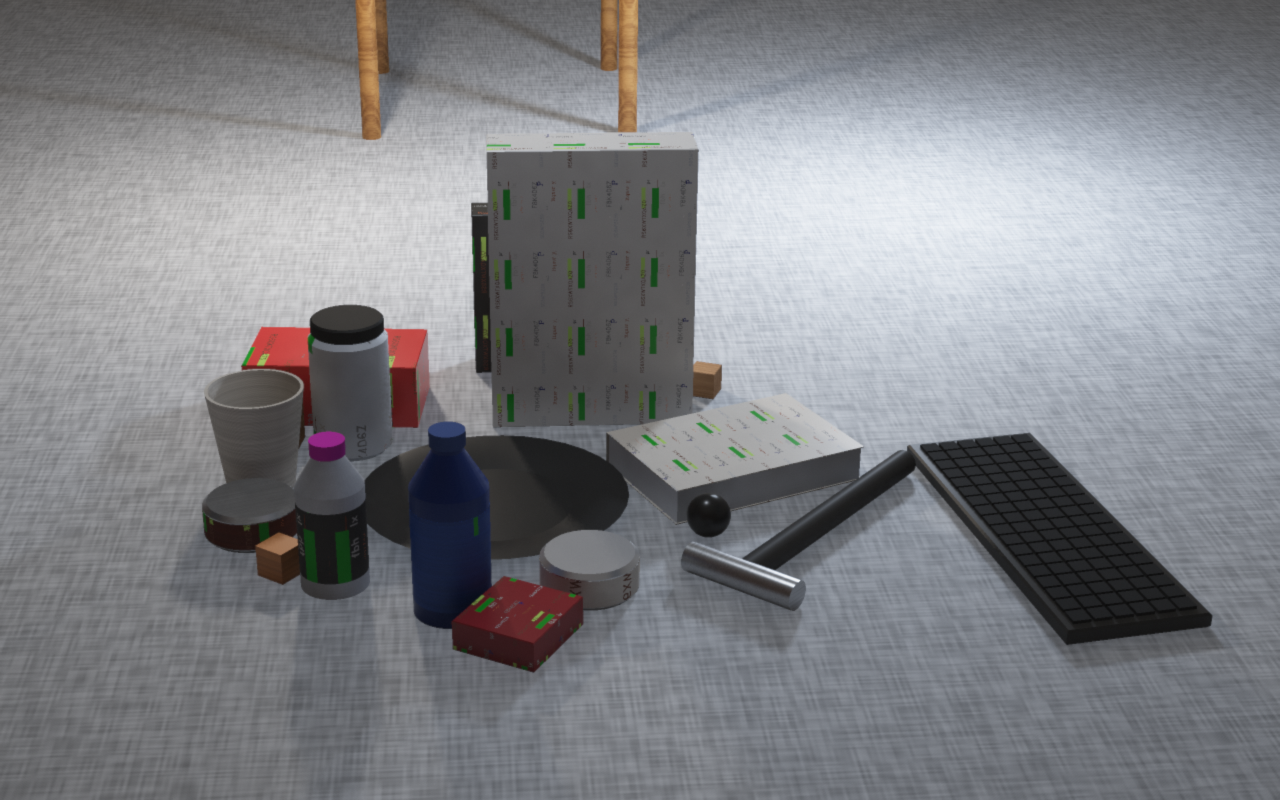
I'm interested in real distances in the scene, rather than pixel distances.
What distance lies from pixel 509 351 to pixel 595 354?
0.279ft

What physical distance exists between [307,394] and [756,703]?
648mm

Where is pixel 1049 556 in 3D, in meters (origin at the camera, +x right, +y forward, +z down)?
(0.354, 1.650, 0.135)

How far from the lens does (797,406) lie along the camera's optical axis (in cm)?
188.6

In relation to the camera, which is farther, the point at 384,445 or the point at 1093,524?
the point at 384,445

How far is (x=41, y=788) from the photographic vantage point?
136.0 centimetres

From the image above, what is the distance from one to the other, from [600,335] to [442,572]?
0.415m

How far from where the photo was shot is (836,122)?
9.601 ft

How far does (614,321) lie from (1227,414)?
642mm

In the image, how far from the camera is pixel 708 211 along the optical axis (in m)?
2.535

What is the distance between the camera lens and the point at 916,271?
2336 mm

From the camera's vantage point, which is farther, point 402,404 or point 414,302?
point 414,302

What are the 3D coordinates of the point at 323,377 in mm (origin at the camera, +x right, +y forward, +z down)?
(-299, 1806, -21)

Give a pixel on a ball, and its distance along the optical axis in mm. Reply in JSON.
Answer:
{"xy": [708, 515], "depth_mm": 1687}

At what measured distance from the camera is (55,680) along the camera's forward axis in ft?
4.879

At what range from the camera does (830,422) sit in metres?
1.935

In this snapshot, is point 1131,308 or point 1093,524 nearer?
point 1093,524

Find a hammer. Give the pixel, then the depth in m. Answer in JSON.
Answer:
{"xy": [794, 539], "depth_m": 1.663}

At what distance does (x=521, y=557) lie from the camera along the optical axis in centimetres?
164.4
